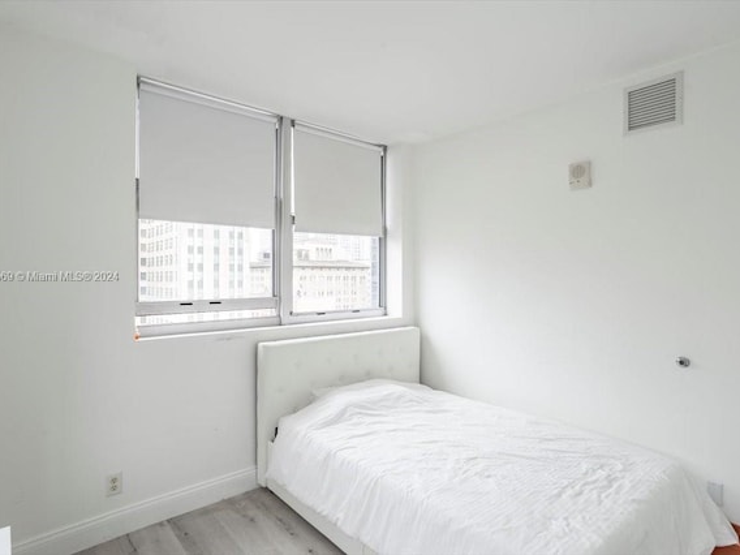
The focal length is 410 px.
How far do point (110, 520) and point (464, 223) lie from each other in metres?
2.93

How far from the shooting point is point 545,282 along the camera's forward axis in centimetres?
280

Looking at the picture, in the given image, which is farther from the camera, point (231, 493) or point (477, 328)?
point (477, 328)

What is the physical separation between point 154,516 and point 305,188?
2296 mm

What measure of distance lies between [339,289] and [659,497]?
2416mm

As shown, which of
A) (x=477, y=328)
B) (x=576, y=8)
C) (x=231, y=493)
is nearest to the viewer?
(x=576, y=8)

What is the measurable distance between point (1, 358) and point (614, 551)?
2601mm

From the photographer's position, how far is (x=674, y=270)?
2.24m

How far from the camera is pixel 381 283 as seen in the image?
3.74m

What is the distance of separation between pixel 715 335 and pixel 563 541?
1.44 metres

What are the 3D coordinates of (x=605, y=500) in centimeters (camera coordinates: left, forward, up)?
(-95, 165, -90)

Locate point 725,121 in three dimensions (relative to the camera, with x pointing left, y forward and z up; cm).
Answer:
(-179, 207, 78)

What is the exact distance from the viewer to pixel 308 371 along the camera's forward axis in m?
2.82

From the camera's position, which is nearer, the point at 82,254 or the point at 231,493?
the point at 82,254

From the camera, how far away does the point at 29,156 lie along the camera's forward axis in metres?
1.93

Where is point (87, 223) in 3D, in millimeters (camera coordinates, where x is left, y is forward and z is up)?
(1425, 2080, 274)

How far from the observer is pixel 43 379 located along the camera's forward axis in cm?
195

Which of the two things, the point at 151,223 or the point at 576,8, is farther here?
the point at 151,223

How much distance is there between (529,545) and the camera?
1407 millimetres

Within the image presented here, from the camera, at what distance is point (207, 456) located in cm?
250

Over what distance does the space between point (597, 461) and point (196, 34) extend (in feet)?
9.26

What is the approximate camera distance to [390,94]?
2.61 m

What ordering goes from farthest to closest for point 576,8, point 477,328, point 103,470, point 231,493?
1. point 477,328
2. point 231,493
3. point 103,470
4. point 576,8
